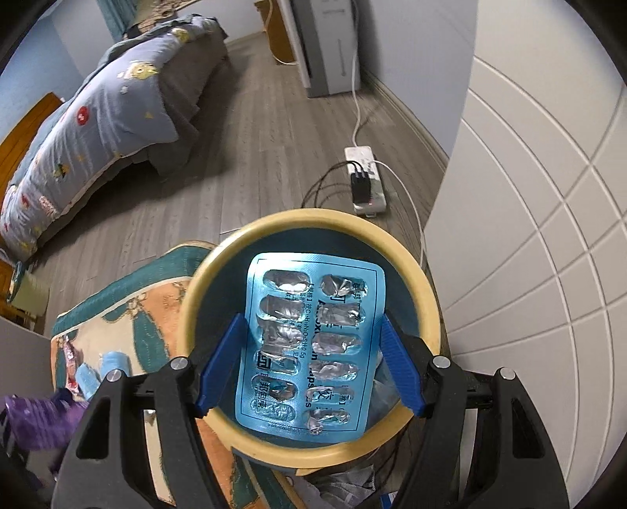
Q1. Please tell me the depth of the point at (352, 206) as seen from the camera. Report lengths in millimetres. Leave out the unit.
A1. 575

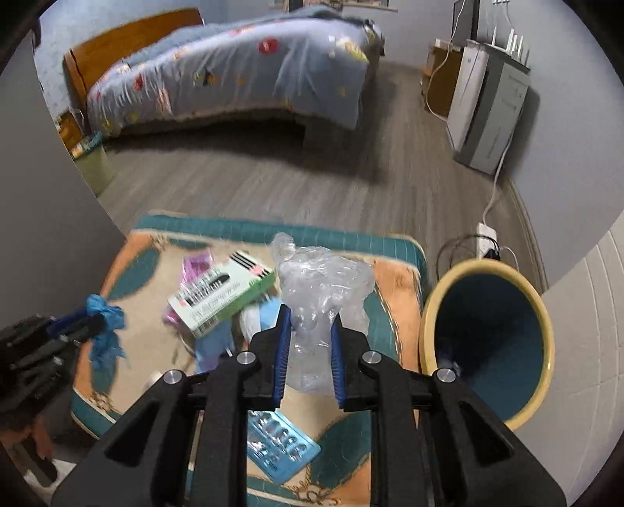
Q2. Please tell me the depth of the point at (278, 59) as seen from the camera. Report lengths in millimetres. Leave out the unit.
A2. 620

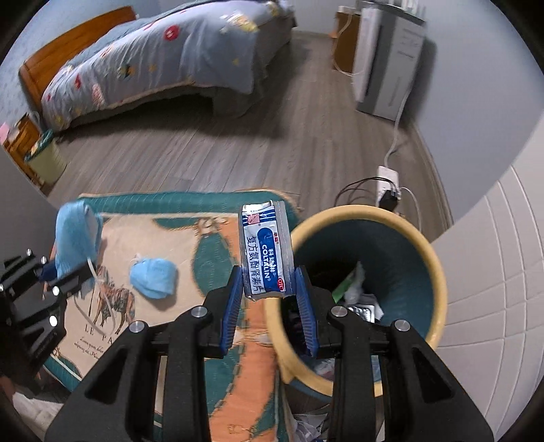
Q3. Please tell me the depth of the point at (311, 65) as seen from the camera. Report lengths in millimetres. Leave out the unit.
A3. 1236

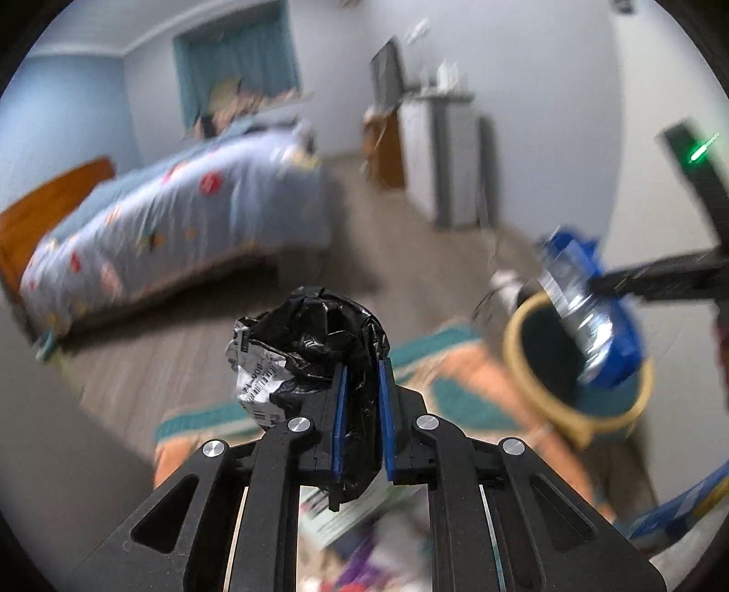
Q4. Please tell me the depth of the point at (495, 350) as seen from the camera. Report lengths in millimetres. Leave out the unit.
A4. 658

